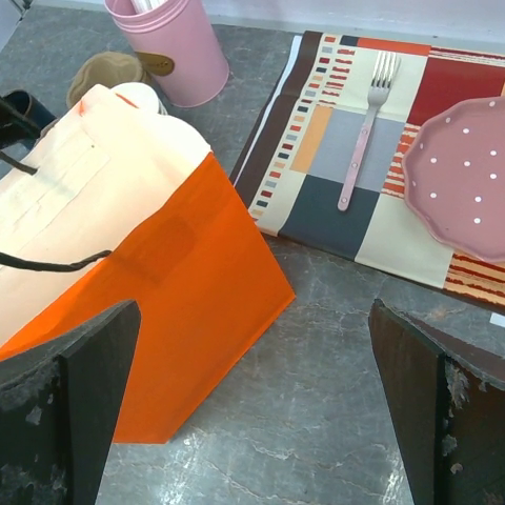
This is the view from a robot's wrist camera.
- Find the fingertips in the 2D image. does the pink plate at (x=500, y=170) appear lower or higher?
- In the 2D image, the pink plate at (x=500, y=170) appears higher than the fingertips.
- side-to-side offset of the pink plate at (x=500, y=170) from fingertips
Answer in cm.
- That's 26.3 cm to the right.
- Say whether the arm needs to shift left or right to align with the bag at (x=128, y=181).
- Left, no doubt.
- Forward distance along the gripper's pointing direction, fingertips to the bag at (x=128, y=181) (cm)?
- Roughly 13.8 cm ahead of the tips.
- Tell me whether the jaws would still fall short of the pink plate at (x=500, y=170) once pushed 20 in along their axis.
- No
